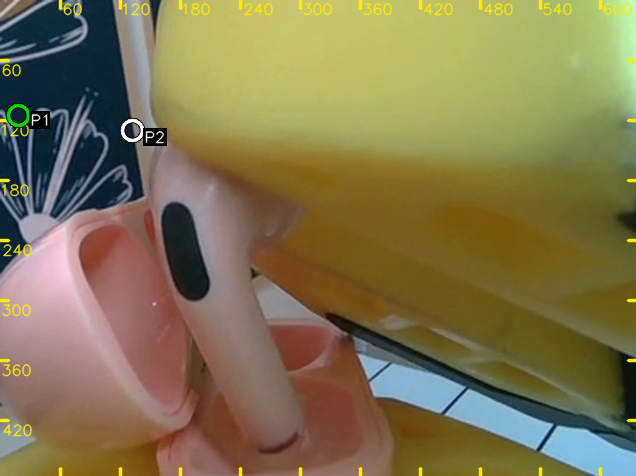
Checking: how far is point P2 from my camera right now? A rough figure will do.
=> 645 millimetres
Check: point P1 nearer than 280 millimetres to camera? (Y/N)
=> N
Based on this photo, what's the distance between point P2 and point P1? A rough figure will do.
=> 121 millimetres
